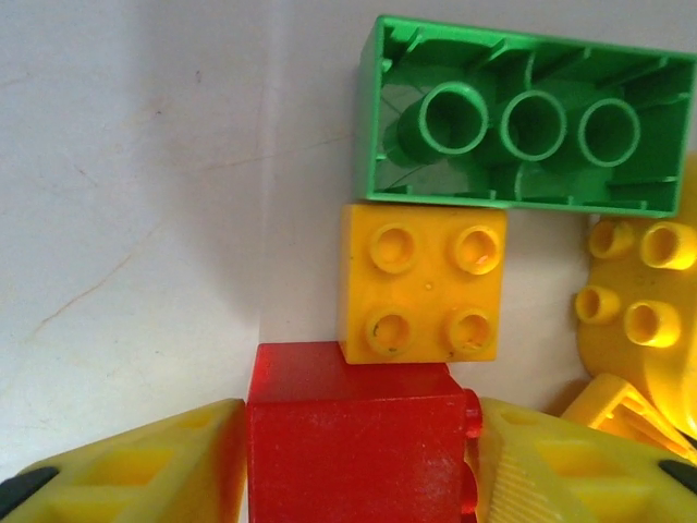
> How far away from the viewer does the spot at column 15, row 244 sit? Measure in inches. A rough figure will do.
About 4 inches from the camera.
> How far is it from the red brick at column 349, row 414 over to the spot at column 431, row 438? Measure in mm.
About 15 millimetres apart.
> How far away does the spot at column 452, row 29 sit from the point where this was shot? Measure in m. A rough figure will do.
0.08 metres or so.
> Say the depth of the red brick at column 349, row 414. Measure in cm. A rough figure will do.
Looks like 7 centimetres.
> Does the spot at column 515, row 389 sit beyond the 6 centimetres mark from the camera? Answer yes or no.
Yes
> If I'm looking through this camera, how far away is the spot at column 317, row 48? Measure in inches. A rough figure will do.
That's 4 inches.
